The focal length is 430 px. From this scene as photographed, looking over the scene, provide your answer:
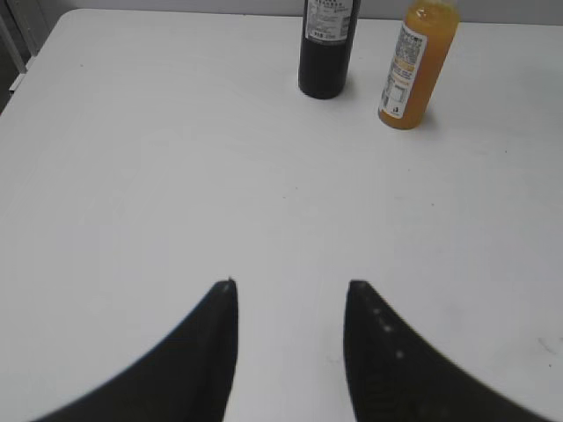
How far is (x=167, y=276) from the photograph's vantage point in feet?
1.239

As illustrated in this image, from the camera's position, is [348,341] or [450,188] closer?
[348,341]

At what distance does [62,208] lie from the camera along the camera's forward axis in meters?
0.417

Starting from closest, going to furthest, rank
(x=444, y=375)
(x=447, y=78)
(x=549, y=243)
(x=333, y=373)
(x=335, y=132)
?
1. (x=444, y=375)
2. (x=333, y=373)
3. (x=549, y=243)
4. (x=335, y=132)
5. (x=447, y=78)

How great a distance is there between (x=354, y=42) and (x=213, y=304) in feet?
1.985

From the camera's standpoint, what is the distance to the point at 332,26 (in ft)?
1.536

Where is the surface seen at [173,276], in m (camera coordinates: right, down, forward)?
(-0.096, 0.068, 0.378)

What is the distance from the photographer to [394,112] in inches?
19.85

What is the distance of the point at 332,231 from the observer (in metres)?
0.418

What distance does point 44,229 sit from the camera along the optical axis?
1.317 ft

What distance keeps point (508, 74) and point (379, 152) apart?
26.4 cm

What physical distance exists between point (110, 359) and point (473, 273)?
1.040 feet

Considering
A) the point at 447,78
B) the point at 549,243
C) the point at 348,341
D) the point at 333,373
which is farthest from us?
the point at 447,78

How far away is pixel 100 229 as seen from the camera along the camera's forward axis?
1.329 ft

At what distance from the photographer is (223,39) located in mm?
620

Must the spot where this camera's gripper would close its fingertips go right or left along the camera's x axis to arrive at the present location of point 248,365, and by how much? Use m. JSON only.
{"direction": "left", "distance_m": 0.029}

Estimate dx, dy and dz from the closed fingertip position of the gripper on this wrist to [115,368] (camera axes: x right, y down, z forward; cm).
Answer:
(-12.9, 9.5, 20.7)

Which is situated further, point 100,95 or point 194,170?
point 100,95

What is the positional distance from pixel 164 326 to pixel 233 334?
26.3 centimetres

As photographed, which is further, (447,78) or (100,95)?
(447,78)

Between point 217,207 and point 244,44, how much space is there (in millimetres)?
294

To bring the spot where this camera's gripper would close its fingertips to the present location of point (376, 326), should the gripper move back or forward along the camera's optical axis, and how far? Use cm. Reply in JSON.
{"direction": "back", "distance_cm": 2.8}

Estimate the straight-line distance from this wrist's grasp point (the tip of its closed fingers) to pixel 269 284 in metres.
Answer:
0.262

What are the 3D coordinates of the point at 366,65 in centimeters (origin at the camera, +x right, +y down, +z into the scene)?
(11.4, -18.5, 60.0)

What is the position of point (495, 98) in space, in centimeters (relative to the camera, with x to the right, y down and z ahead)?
(27.7, -13.1, 56.9)

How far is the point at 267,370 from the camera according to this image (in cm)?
33.2

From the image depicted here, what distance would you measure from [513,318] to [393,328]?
0.338 metres
